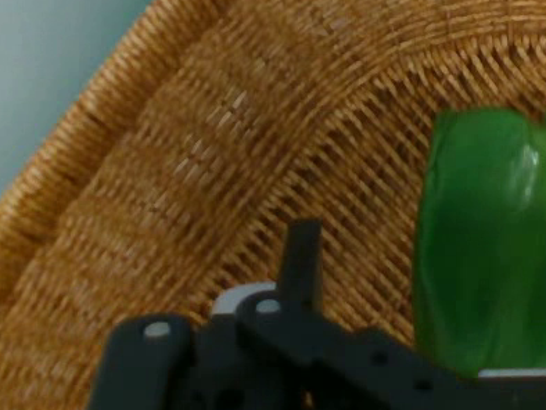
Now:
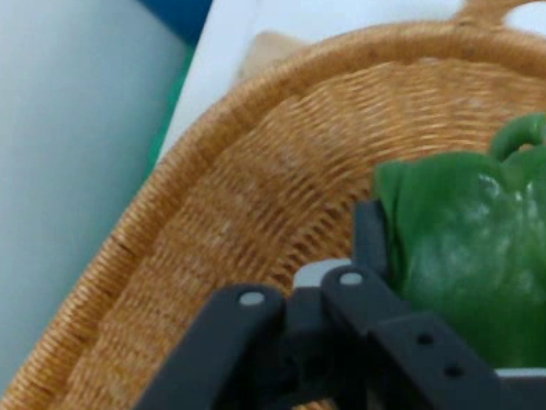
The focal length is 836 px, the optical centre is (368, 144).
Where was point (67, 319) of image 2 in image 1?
[11, 211]
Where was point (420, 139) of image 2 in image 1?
[510, 5]
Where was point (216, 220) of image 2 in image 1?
[227, 91]
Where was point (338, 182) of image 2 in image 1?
[393, 54]
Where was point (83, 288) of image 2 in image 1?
[35, 171]
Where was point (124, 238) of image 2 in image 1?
[94, 107]
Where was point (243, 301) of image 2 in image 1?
on the gripper
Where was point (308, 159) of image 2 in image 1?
[356, 20]
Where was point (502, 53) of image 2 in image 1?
out of view
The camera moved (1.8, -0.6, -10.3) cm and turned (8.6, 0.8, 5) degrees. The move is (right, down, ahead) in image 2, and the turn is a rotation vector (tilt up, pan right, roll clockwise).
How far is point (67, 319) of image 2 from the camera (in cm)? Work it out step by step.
Match in image 1: (11, 211)
Lens distortion: small
Without the rotation = (11, 211) rotated by (-8.6, -0.8, -5) degrees = (0, 373)
Shift in x = 0 - 67 = -67 px
Pixels from centre = 0 - 368 = -368 px
Depth = (focal length × move right - pixels from centre × move ahead) / shift = (836 × 1.8 - (-368) × (-10.3)) / (-67) = (1504.8 - 3790.4) / (-67) = -2285.6 / (-67) = 34.1 cm
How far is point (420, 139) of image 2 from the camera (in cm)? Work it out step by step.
Match in image 1: (510, 5)
Lens distortion: small
Without the rotation = (510, 5) rotated by (-8.6, -0.8, -5) degrees = (489, 121)
Shift in x = 489 - 420 = 69 px
Pixels from centre = 489 - 368 = 121 px
Depth = (focal length × move right - pixels from centre × move ahead) / shift = (836 × 1.8 - 121 × (-10.3)) / 69 = (1504.8 - (-1246.3)) / 69 = 2751.1 / 69 = 39.9 cm
